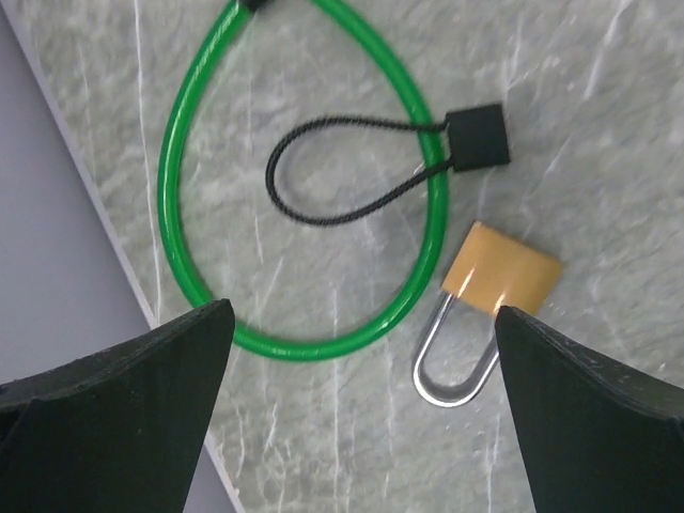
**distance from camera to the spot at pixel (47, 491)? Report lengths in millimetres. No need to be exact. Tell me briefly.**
72 mm.

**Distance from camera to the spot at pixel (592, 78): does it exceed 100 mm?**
Yep.

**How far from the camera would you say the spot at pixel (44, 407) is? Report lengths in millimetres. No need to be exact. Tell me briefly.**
Somewhere near 71 mm.

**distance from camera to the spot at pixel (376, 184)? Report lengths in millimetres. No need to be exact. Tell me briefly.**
That's 281 mm.

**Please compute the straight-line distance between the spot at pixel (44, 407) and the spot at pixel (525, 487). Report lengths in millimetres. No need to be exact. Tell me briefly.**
Around 301 mm, point to point.

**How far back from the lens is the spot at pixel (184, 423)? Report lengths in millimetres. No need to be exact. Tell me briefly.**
Looks like 118 mm.

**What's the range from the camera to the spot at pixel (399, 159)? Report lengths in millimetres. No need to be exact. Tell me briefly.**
275 mm or so.

